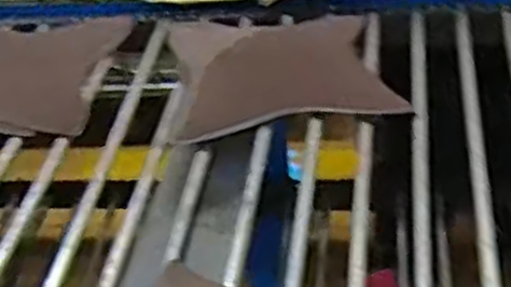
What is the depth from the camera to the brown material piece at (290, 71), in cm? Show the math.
Edge pixels: (181, 121), (412, 110)
True size across the view: about 28.1 cm
Apparent size = sqrt((412 - 181)^2 + (121 - 110)^2) = 231 px
Focal length: about 800 px
Distance from the camera = focal length * true size / apparent size = 800 * 28.1 / 231 = 97.3 cm
